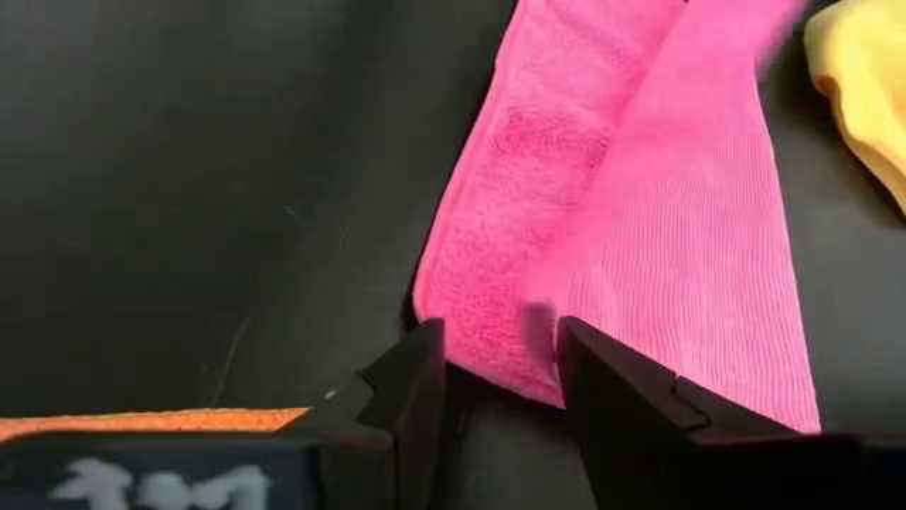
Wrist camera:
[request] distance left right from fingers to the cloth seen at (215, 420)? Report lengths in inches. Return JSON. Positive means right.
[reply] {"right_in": -2.5}
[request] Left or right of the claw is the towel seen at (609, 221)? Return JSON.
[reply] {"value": "right"}
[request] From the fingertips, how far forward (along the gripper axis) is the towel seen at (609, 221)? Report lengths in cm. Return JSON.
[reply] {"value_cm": 6.5}
